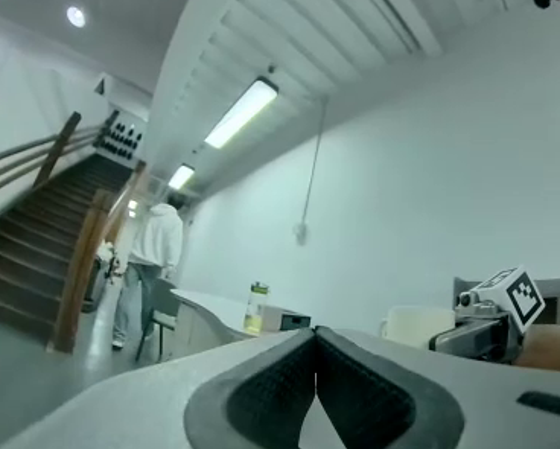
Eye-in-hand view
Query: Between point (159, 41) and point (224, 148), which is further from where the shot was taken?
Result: Point (159, 41) is the farther one.
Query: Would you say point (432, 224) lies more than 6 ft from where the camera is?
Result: no
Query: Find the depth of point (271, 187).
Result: 6.9 ft from the camera.
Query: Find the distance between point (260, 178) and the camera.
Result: I'd say 7.8 ft.
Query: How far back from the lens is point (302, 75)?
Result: Around 5.6 ft.
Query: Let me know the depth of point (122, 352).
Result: It's 5.8 ft away.
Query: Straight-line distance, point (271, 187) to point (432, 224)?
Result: Close to 4.9 ft.
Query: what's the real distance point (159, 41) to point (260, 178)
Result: Somewhere around 14.7 ft.
